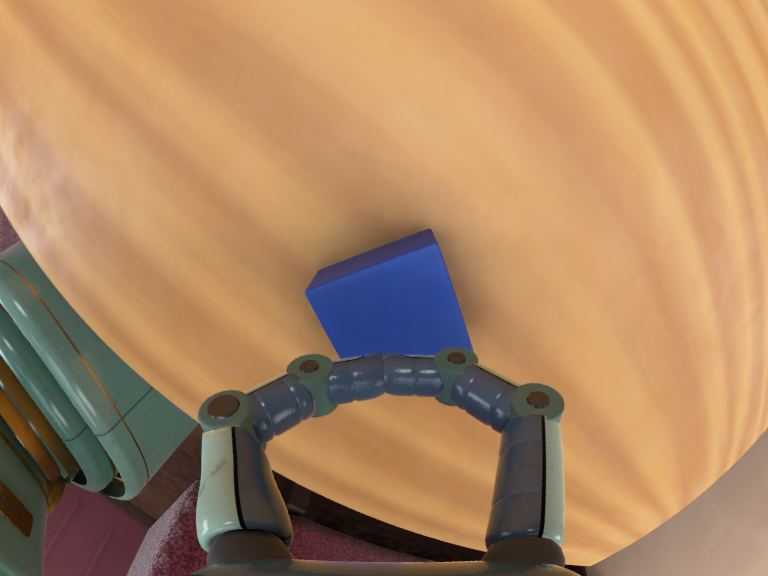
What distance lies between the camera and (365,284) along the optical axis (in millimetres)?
97

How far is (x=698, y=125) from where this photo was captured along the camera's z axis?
8.1 cm

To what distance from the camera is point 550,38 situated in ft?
0.26

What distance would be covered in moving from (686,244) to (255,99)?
194 millimetres

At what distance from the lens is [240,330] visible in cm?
12.8

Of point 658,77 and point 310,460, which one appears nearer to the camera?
point 658,77

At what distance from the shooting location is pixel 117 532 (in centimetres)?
109.8

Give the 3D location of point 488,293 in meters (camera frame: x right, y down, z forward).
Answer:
(0.040, 0.002, 0.117)

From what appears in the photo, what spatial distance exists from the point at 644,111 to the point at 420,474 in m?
0.21

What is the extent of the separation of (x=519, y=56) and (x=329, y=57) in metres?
0.06

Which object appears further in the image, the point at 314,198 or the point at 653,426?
the point at 653,426

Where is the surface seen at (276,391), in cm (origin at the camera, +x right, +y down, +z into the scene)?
(-2.3, 2.2, 6.4)

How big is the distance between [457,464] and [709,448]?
0.30 metres

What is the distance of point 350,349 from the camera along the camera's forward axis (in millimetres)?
106

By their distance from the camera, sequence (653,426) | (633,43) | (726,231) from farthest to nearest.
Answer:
(653,426) → (726,231) → (633,43)

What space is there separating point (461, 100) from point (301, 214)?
67 millimetres

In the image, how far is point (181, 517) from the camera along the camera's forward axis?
0.45 metres

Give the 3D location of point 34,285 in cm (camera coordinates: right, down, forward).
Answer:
(-27.8, -0.2, 14.6)

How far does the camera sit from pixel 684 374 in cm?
13.4

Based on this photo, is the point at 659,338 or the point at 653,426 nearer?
the point at 659,338

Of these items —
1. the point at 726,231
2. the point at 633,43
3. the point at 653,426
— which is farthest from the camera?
the point at 653,426

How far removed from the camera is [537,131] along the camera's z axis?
0.09 meters

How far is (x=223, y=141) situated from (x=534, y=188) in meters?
0.11
